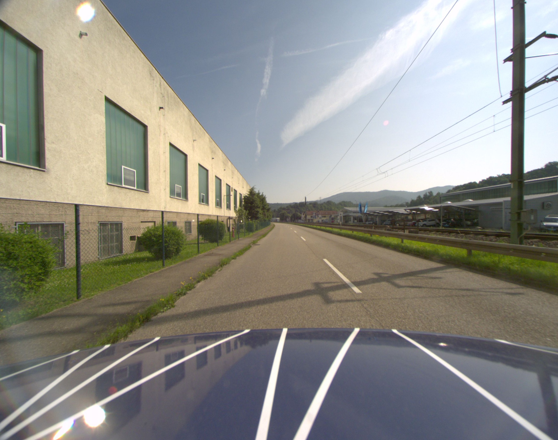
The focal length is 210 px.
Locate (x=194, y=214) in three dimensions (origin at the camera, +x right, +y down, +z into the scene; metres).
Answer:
(-7.67, -0.44, 19.57)

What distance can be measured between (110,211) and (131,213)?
1.39 m

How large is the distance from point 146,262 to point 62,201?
3.51 m

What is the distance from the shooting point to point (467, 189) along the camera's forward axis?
1910 inches

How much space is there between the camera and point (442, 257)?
7.41 metres

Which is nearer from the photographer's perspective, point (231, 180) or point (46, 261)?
point (46, 261)

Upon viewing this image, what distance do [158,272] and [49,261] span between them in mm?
2864

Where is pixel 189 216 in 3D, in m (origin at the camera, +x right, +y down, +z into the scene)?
(-7.67, -0.27, 18.63)

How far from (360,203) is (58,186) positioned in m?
73.2

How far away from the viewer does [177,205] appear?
16.5m

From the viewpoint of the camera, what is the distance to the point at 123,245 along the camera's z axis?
1076 centimetres

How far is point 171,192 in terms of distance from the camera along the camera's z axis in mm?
16073

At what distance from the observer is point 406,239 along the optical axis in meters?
10.1

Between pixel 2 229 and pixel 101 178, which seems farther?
pixel 101 178

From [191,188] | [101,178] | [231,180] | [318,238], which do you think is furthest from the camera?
[231,180]

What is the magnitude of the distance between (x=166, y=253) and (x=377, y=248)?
1007cm

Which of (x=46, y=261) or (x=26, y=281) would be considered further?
(x=46, y=261)

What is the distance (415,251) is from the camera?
864 centimetres

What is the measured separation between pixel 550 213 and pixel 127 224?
4535cm

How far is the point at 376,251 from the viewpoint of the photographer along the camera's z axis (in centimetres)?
1071

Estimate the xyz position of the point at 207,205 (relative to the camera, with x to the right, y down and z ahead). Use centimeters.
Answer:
(-784, -161, 2380)

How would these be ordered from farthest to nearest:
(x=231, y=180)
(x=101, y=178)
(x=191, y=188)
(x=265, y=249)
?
(x=231, y=180), (x=191, y=188), (x=265, y=249), (x=101, y=178)

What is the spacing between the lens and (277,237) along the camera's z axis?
2062 cm
